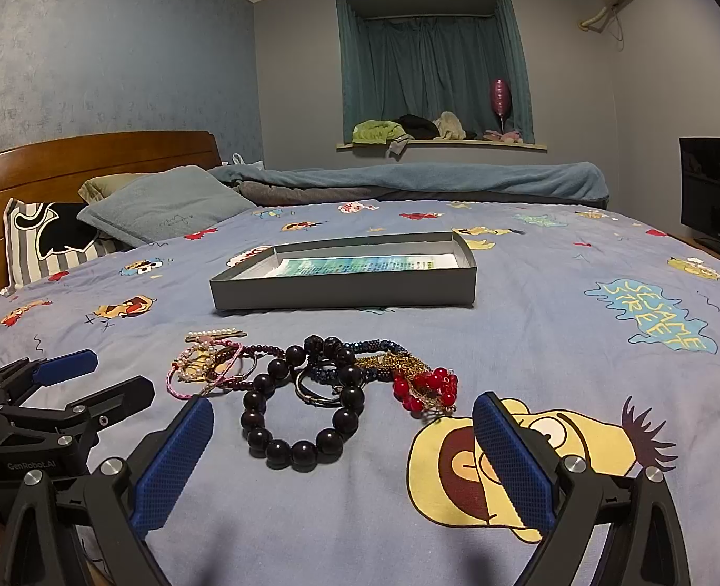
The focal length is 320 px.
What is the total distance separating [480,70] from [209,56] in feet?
7.578

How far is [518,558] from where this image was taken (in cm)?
8.8

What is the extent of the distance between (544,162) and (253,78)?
7.930ft

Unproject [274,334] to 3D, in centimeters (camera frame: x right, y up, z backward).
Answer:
(-7.7, -3.7, -28.3)

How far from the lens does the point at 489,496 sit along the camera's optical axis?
0.121m

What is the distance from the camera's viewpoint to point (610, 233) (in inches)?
23.04

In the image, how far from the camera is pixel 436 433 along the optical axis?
0.159 m

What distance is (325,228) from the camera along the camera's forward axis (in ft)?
2.682

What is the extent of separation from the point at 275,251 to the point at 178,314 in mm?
206

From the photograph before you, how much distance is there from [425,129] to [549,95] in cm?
106.9

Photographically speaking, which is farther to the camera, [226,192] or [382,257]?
[226,192]

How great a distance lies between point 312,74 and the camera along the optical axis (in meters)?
2.167

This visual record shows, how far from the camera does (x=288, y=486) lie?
13.9cm

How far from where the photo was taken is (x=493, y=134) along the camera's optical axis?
7.817 feet

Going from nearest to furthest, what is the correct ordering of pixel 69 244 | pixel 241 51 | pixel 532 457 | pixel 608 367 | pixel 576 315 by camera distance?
pixel 532 457, pixel 608 367, pixel 576 315, pixel 69 244, pixel 241 51

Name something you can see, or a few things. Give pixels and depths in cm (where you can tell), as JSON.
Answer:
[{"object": "wooden headboard", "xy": [55, 174]}, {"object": "gold chain", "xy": [397, 367]}, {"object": "grey open box", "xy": [344, 287], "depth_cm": 31.6}, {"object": "large dark bead bracelet", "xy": [302, 406]}]

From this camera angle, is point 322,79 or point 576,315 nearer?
point 576,315

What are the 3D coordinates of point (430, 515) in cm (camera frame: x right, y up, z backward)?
(3.3, -9.9, -11.8)
